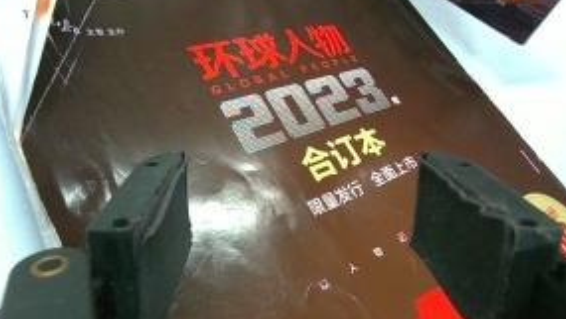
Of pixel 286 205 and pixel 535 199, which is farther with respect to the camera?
pixel 535 199

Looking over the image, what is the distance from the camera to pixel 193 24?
0.172 m

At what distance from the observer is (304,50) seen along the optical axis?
191 millimetres

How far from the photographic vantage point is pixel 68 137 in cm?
12.5

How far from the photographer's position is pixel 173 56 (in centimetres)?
15.9

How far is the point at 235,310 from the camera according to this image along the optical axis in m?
0.123

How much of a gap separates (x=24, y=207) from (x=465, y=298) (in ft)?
0.372

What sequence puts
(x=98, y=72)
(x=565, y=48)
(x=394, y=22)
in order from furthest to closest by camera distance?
(x=565, y=48)
(x=394, y=22)
(x=98, y=72)

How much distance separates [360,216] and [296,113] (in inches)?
1.84

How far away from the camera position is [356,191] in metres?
0.163

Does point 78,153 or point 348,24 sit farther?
point 348,24

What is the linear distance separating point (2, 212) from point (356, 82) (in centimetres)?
14.4

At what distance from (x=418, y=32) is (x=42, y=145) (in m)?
0.194

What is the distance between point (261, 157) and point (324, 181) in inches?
0.99

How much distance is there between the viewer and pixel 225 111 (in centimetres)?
15.7

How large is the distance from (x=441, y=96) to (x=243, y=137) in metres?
0.112

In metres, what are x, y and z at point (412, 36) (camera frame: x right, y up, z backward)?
(0.069, 0.066, -0.231)

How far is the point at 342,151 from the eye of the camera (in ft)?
0.557

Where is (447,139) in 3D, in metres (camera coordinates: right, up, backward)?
(0.075, 0.009, -0.199)

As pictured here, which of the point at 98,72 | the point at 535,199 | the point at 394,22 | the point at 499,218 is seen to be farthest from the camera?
the point at 394,22

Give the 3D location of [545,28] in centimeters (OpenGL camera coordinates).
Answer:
(18.5, 9.3, -30.8)

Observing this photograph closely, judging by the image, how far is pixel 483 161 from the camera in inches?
7.87
